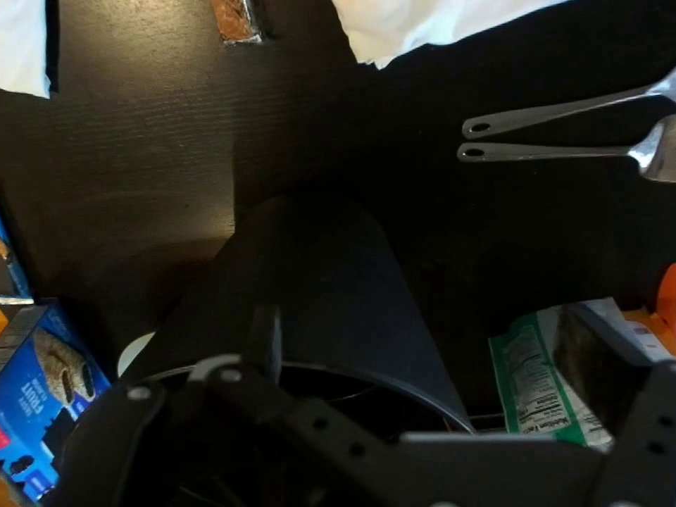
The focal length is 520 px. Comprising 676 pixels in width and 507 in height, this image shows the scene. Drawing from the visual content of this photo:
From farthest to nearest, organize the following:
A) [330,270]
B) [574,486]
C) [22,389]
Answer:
[22,389] > [330,270] > [574,486]

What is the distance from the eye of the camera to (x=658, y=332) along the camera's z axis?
54.4cm

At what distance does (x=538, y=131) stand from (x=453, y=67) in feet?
0.322

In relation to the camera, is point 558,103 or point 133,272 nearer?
point 558,103

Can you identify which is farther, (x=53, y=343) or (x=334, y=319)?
(x=53, y=343)

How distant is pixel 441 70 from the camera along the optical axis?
43.7 centimetres

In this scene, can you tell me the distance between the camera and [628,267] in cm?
54.4

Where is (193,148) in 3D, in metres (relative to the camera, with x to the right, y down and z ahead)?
(-0.137, -0.099, 0.487)

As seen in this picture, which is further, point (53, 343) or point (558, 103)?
point (53, 343)

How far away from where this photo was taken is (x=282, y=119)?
1.532 feet

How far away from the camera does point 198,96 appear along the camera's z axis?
0.458m

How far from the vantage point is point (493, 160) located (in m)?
0.480

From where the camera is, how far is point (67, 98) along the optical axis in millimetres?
464

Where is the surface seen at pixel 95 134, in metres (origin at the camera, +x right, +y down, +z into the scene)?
(-0.230, -0.112, 0.484)

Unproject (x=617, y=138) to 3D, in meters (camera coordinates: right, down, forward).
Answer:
(0.247, -0.102, 0.465)

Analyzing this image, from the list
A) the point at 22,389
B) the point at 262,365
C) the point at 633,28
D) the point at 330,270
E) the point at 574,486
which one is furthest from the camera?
the point at 22,389

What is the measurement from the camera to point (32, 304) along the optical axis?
587mm

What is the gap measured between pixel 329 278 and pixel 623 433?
0.246 meters

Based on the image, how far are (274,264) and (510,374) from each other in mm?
320

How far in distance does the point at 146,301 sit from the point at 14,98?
0.251 metres

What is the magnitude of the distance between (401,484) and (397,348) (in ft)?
0.696

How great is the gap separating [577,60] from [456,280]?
24.0 centimetres

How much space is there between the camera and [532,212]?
20.13 inches
